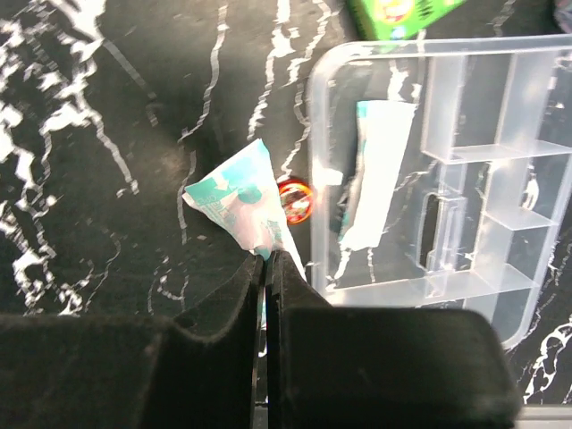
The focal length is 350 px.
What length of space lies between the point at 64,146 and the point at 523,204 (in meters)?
0.279

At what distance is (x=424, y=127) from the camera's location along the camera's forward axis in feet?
0.654

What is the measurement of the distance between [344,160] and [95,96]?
13.1cm

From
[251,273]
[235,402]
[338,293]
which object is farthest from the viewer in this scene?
[338,293]

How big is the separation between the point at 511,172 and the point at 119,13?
22.4cm

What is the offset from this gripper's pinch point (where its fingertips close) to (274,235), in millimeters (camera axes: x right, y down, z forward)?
(3, -9, 7)

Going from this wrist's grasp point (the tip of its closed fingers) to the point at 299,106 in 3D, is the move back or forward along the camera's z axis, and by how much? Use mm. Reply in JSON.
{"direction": "forward", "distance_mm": 35}

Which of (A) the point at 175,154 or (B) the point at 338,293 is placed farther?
(B) the point at 338,293

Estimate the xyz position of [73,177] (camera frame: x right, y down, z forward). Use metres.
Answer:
(-0.109, -0.021, 0.179)

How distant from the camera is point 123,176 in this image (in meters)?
0.183

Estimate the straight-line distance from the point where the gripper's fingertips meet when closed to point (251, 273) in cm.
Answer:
3.5

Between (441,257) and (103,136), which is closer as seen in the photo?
(103,136)

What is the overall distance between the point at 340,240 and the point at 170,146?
0.109 meters

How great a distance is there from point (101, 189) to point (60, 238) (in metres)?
0.037

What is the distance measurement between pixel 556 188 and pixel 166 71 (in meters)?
0.236

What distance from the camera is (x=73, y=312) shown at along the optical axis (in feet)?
0.688

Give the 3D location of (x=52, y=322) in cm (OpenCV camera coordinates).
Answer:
(-2.2, 1.0, 3.3)

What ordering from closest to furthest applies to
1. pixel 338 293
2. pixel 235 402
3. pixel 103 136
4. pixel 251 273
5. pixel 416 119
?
pixel 235 402
pixel 251 273
pixel 103 136
pixel 416 119
pixel 338 293

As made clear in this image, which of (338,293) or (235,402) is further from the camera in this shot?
(338,293)

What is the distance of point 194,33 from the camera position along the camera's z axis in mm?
163

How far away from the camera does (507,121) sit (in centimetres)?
20.2

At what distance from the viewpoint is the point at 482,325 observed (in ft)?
0.107

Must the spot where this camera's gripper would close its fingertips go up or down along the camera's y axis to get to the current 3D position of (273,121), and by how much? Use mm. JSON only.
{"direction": "up", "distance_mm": 67}

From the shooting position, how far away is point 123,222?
193mm

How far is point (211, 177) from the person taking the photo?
0.151 metres

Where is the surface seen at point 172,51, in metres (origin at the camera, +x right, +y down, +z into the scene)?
(-0.054, -0.078, 0.164)

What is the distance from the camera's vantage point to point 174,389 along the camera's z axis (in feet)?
0.142
